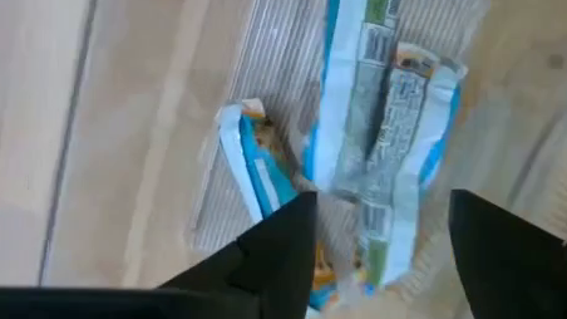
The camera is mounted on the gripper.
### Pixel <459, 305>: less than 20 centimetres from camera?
no

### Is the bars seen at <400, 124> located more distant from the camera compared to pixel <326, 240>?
no

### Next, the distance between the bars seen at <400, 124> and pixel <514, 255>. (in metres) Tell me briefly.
The distance from the bars seen at <400, 124> to pixel <514, 255> is 0.135 metres.

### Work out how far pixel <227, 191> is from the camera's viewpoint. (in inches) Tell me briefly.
Pixel <227, 191> appears at a camera distance of 10.0 inches.

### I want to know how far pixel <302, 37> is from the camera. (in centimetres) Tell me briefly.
Pixel <302, 37> is at a depth of 22.4 centimetres.

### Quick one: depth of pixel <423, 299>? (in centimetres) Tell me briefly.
Pixel <423, 299> has a depth from the camera of 24.5 centimetres.

